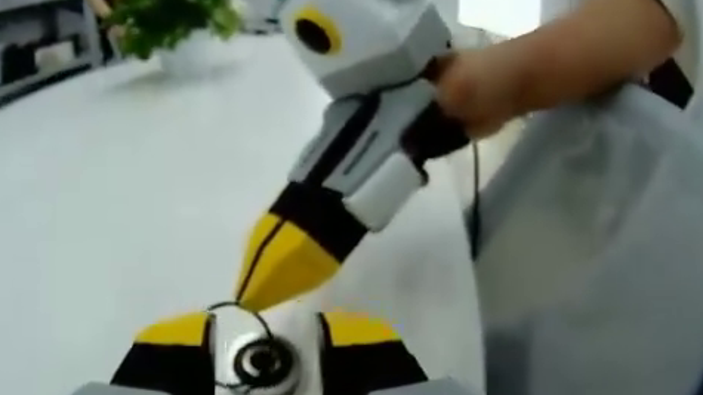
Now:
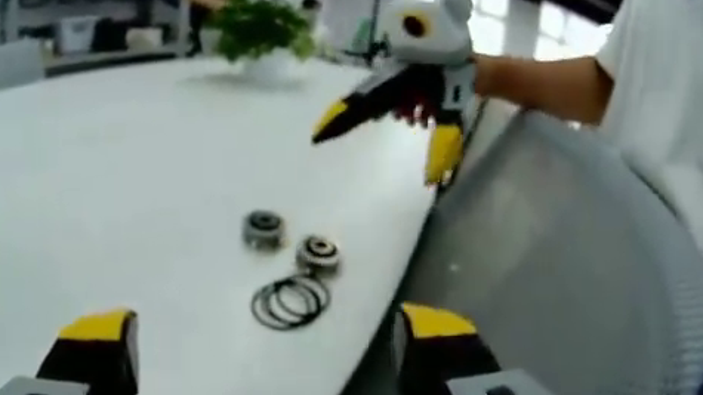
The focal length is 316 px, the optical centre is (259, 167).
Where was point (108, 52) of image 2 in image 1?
[20, 80]
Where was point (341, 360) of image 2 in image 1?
out of view
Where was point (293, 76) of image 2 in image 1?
[220, 58]
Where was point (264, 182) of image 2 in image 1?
[226, 246]
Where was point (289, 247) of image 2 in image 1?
[309, 379]
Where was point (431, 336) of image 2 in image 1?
on the gripper
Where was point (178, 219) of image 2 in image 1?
hidden
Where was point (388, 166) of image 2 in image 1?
hidden
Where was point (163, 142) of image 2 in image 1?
[70, 204]
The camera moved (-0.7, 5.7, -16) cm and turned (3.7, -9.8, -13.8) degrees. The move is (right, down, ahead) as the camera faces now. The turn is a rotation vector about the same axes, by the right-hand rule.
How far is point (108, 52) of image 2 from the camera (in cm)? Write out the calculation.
Same point in image 1: (20, 80)
Lens distortion: too large to triangulate
Estimated depth ≈ 207.3 cm
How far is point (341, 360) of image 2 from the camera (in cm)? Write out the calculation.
Same point in image 1: out of view, so can't triangulate
Estimated depth ≈ 18.4 cm
